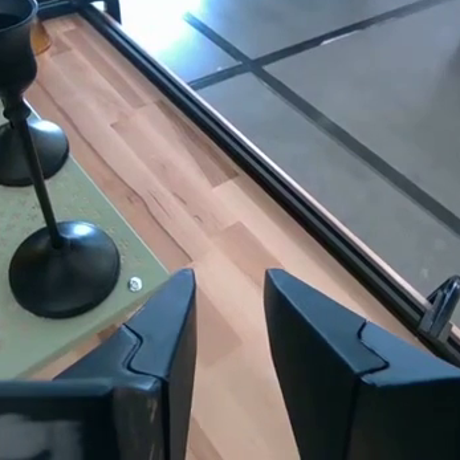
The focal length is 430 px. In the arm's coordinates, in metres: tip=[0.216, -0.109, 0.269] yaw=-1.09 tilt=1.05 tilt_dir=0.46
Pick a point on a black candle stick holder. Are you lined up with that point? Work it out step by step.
Black candle stick holder: at (65, 260)
Going straight down, the gripper lands at: (212, 437)
Gap right in the picture ~ -0.086 m
Gap up in the picture ~ 0.089 m
Picture right, in the arm's axes = (cos(yaw), sin(yaw)) = (cos(-1.09), sin(-1.09)) = (0.462, -0.887)
Picture up, in the arm's axes = (-sin(yaw), cos(yaw)) = (0.887, 0.462)
Move = gap right * picture right + gap up * picture up = -0.086 * (0.462, -0.887) + 0.089 * (0.887, 0.462) = (0.039, 0.117) m
Target = tip + move = (0.216, -0.109) + (0.039, 0.117) = (0.255, 0.008) m
Distance to move = sqrt(0.039**2 + 0.117**2) = 0.123 m
Lined up (within 0.02 m)? 0.123 >= 0.02, so no
